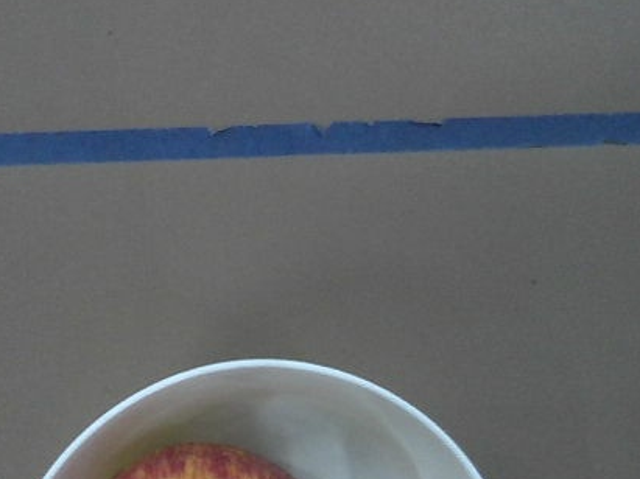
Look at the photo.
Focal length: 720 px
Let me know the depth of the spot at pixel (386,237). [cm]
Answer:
21.5 cm
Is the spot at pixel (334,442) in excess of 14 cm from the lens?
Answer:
yes
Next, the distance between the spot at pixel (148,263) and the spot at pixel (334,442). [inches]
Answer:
2.9 in
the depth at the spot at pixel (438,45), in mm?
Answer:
224 mm
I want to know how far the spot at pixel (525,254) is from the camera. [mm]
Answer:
219 mm
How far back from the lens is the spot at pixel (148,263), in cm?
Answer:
20.6 cm
